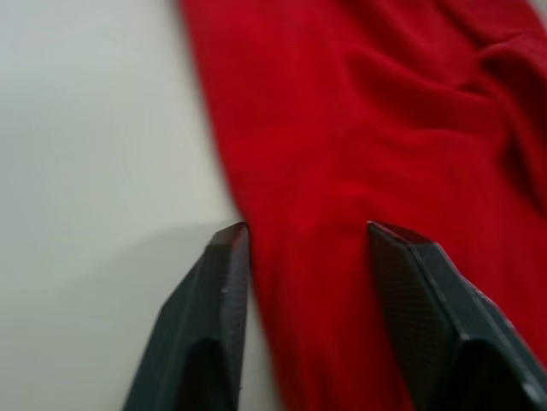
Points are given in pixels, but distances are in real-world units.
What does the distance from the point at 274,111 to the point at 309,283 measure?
0.057 metres

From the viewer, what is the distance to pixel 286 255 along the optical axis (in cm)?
9.0

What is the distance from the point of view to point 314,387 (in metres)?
0.076

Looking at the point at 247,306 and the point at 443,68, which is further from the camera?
the point at 443,68

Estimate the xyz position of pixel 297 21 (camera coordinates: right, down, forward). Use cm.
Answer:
(0.9, -7.1, 13.0)

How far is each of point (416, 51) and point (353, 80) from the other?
3.5 centimetres

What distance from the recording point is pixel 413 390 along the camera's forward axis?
0.229 feet

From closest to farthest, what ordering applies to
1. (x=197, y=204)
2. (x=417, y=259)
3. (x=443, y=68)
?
1. (x=417, y=259)
2. (x=197, y=204)
3. (x=443, y=68)

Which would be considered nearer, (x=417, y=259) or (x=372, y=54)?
(x=417, y=259)

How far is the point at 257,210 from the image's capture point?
95mm

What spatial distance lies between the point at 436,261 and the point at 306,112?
0.066 meters

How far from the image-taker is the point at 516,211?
121mm

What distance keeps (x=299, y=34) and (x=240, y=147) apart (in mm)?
57

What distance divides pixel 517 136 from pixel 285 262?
0.367 ft

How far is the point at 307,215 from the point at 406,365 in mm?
45

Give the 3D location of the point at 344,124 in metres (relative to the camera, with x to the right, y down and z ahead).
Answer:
(0.024, -0.028, 0.117)

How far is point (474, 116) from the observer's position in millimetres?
133

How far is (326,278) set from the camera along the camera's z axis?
9.1 cm

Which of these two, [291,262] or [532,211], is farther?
[532,211]

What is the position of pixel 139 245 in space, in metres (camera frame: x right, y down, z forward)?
(-0.037, 0.011, 0.092)

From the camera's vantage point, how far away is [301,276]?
0.291ft

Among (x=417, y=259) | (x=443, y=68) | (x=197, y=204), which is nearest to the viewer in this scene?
(x=417, y=259)

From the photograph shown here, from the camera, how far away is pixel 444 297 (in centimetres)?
6.1
